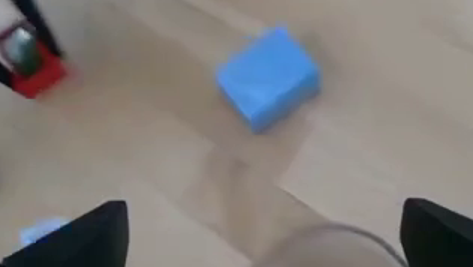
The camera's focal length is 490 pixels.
Prompt: Depth of the block at (268,80) from the viewer?
Response: 30.7 centimetres

Prompt: Jaw opening for the block at (268,80)?
Response: 5.6 centimetres

